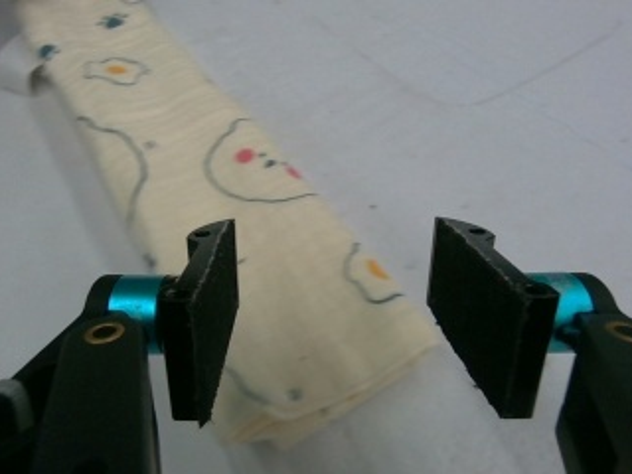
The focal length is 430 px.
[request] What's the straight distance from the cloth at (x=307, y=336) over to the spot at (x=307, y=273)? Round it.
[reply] roughly 2 cm
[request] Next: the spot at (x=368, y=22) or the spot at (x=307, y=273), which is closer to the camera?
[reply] the spot at (x=307, y=273)
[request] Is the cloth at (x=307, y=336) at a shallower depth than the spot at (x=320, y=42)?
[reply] yep
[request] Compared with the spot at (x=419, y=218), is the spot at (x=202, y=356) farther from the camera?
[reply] nope
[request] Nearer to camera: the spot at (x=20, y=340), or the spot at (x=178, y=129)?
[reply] the spot at (x=20, y=340)
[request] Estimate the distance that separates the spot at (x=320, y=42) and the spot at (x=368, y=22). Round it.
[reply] roughly 3 cm
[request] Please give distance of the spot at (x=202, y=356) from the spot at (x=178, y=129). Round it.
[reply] roughly 15 cm
